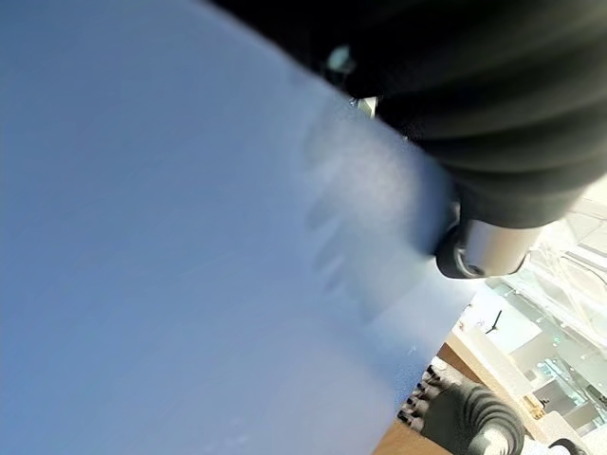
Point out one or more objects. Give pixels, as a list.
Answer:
- cover (171,237)

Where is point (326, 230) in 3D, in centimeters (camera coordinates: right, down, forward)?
(0.5, -0.4, 8.1)

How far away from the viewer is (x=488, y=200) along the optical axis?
0.078m

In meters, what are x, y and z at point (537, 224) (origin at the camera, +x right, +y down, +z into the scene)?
(0.057, -0.005, 0.075)

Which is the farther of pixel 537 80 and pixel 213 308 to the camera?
pixel 213 308

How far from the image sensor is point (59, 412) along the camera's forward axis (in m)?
0.063

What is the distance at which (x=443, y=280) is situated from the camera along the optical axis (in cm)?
11.9

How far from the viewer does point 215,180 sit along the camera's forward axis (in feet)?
0.201

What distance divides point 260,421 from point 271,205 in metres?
0.070

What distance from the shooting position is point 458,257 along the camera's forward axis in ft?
0.308

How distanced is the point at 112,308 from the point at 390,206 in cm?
7.2

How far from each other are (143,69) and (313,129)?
0.032m

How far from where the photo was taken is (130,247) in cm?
5.8

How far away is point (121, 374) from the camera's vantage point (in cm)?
6.8

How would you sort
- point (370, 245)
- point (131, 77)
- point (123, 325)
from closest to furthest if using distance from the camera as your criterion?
point (131, 77), point (123, 325), point (370, 245)

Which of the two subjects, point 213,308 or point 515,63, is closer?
point 515,63

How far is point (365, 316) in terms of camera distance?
104mm
